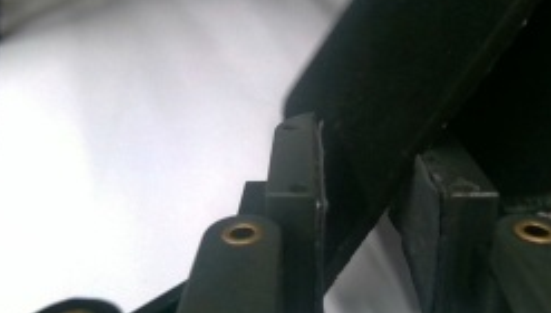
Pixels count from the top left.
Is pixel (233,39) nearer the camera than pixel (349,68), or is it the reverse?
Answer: Closer: pixel (349,68)
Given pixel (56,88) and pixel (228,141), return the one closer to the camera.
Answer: Pixel (228,141) is closest.
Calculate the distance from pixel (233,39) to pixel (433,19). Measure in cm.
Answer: Roughly 13.0 centimetres.
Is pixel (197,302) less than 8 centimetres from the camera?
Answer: yes
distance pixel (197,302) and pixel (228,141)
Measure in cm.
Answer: Around 11.6 centimetres.
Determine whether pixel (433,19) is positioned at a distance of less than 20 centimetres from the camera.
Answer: yes
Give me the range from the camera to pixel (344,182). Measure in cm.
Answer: About 9.5 centimetres.
